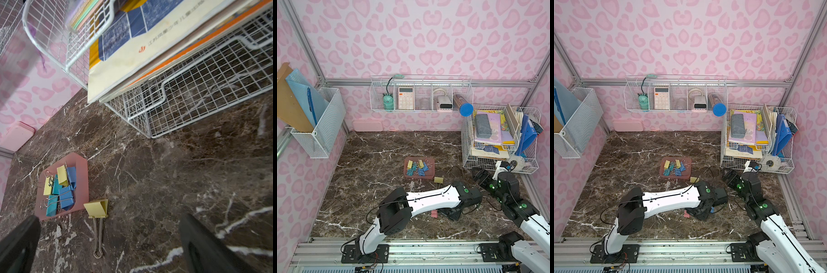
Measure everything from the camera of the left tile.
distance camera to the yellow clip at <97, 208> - 30.3 centimeters.
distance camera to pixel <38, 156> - 56.0 centimeters.
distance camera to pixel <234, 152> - 23.9 centimeters.
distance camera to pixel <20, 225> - 7.1 centimeters.
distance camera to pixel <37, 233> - 8.3 centimeters.
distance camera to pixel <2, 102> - 52.2 centimeters.
